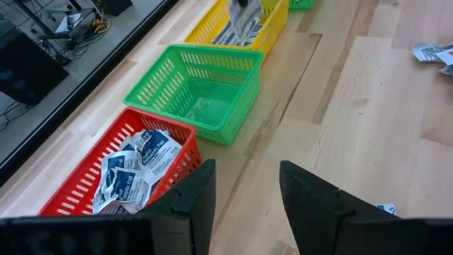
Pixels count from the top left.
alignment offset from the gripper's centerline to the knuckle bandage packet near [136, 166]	Left by 10.4 centimeters, down by 5.9 centimeters
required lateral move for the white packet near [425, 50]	Right
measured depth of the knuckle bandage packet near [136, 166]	23.1 centimeters
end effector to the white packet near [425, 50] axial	18.0 centimeters
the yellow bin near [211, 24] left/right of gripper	Left
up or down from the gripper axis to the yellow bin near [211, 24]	Up
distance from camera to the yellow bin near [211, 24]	35.7 centimeters
